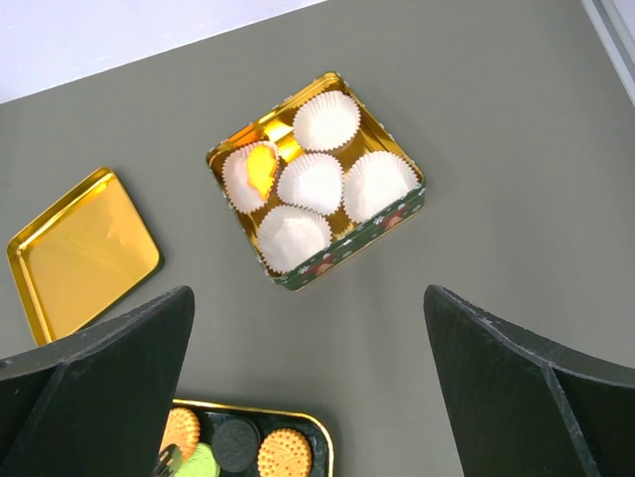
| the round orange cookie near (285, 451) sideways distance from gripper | 0.024 m left |
